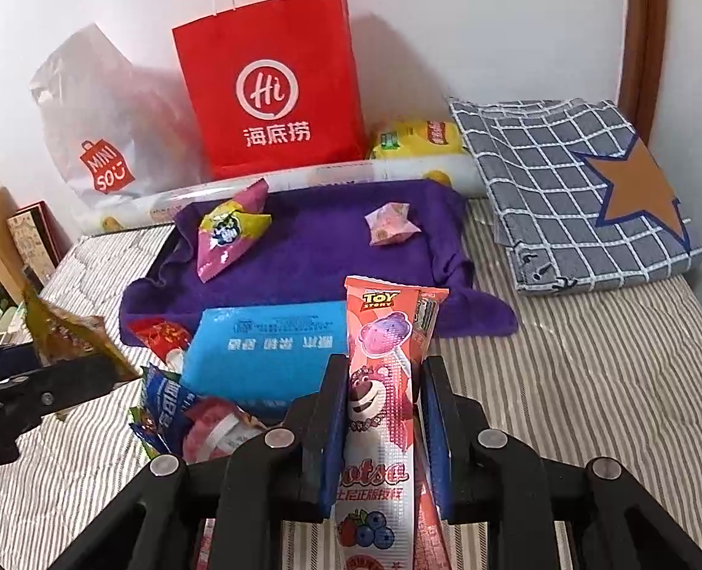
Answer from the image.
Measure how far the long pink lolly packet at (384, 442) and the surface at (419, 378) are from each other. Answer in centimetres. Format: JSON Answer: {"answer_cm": 2.3}
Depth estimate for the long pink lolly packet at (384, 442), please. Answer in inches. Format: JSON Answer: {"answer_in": 3.6}
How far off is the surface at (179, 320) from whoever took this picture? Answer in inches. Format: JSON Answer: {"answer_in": 12.9}
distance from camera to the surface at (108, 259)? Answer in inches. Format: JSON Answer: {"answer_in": 19.3}
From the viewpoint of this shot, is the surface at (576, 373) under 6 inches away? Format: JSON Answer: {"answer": false}
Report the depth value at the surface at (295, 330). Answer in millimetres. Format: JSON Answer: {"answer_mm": 270}
